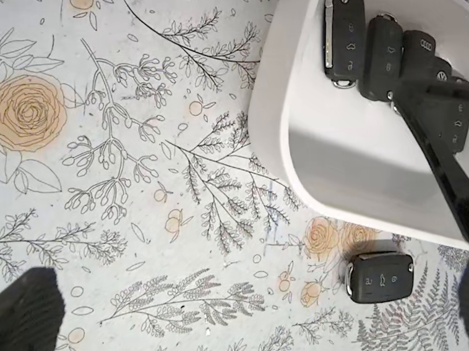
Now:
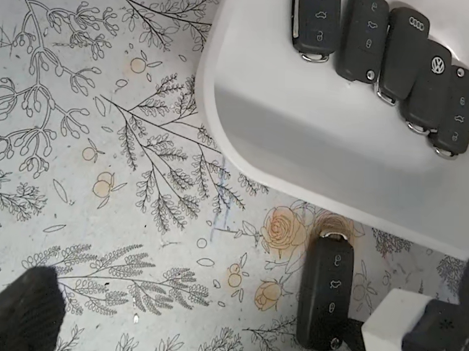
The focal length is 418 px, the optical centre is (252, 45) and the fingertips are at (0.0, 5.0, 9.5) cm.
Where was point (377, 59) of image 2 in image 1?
[395, 80]
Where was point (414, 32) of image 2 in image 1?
[424, 52]
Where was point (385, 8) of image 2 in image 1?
[399, 32]
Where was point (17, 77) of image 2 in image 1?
[92, 134]
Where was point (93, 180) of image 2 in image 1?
[165, 218]
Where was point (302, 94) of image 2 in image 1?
[334, 117]
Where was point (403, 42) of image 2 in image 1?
[414, 62]
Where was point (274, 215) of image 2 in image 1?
[313, 225]
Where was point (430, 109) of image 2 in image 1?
[435, 118]
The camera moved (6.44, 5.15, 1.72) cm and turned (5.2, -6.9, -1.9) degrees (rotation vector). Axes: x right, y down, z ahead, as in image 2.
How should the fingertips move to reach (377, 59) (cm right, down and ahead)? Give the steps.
In image 1: (395, 80)
Lens distortion: small
With the camera's turn undone = (395, 80) rotated by (-5.2, 6.9, 1.9) degrees = (454, 127)
Disparity in x = 454 - 377 = 77 px
Pixels from centre = 454 - 252 = 202 px
Depth = (focal length * move right - pixels from centre * move ahead) / disparity = (418 * 6.44 - 202 * 1.72) / 77 = (2691.92 - 347.44) / 77 = 2344.48 / 77 = 30.4 cm
Right of the camera = (x - centre x) * depth / focal length = (377 - 252) * 30.4 / 418 = 9.1 cm
Down from the camera = (y - centre y) * depth / focal length = (59 - 45) * 30.4 / 418 = 1.0 cm
From the fingertips = (right, down, depth) - fingertips = (9.1, 1.0, 30.4) - (0.0, 5.0, 9.5) = (9.1, -4.0, 20.9) cm
Between the fingers? no
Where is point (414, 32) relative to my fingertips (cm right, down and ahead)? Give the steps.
In image 1: (424, 52)
Lens distortion: small
With the camera's turn undone = (424, 52) rotated by (-5.2, 6.9, 1.9) degrees = (487, 99)
Disparity in x = 487 - 414 = 73 px
Pixels from centre = 487 - 252 = 235 px
Depth = (focal length * move right - pixels from centre * move ahead) / disparity = (418 * 6.44 - 235 * 1.72) / 73 = (2691.92 - 404.2) / 73 = 2287.72 / 73 = 31.3 cm
Right of the camera = (x - centre x) * depth / focal length = (414 - 252) * 31.3 / 418 = 12.1 cm
Down from the camera = (y - centre y) * depth / focal length = (32 - 45) * 31.3 / 418 = -1.0 cm
From the fingertips = (right, down, depth) - fingertips = (12.1, -1.0, 31.3) - (0.0, 5.0, 9.5) = (12.1, -6.0, 21.8) cm
Between the fingers? no
